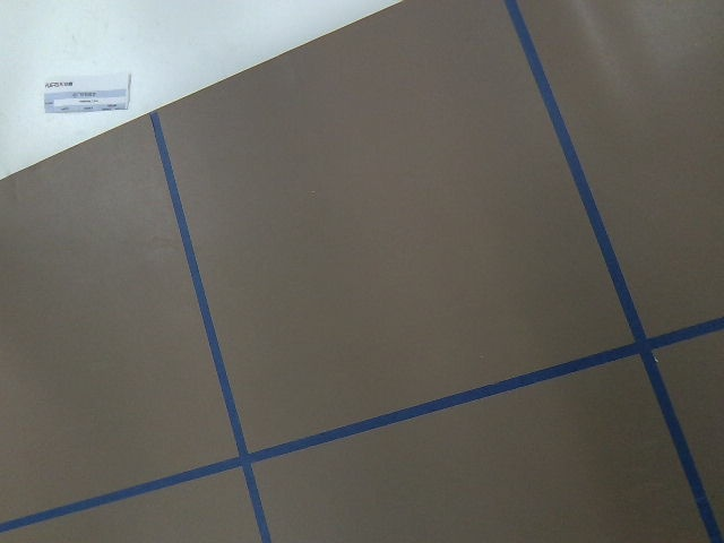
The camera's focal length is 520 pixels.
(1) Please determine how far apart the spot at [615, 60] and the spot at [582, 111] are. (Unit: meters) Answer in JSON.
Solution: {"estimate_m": 0.056}
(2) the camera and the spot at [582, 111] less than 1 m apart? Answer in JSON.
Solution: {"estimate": true}
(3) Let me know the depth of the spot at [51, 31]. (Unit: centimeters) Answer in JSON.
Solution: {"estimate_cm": 77.8}
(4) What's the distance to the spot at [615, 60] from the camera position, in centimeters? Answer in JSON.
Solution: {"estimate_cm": 49.5}
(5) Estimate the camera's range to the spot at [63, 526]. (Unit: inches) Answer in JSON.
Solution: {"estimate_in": 23.5}
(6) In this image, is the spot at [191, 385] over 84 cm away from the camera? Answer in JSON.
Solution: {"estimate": false}
